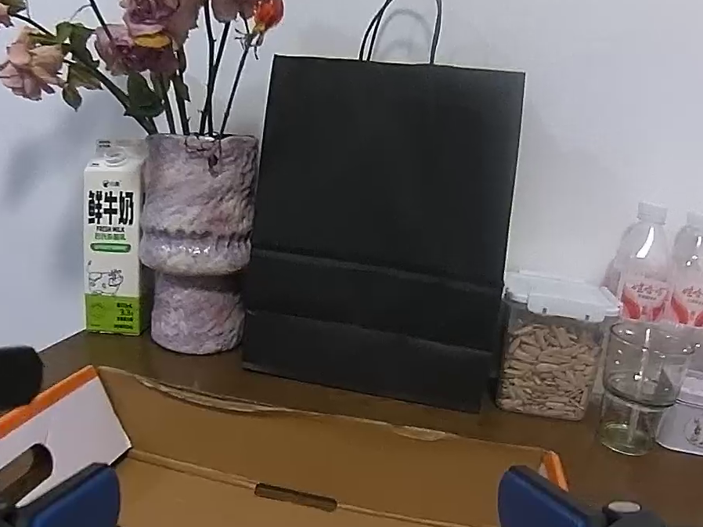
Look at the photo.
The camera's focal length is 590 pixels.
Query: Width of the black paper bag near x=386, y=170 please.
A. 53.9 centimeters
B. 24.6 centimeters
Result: B
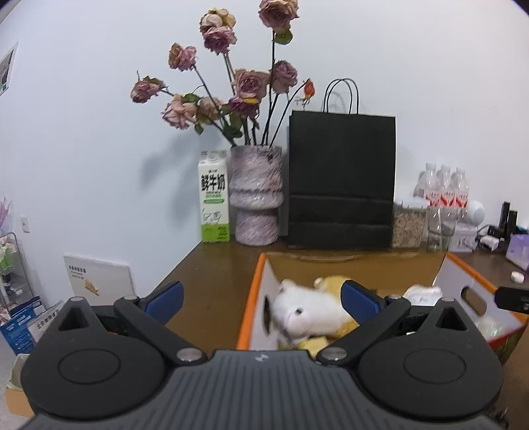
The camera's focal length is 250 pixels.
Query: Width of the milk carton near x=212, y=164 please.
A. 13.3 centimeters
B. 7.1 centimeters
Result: B
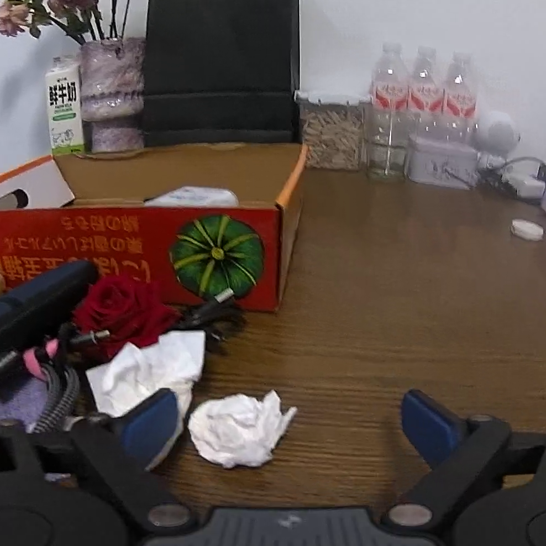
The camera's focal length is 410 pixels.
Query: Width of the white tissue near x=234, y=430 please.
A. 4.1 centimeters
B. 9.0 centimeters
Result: A
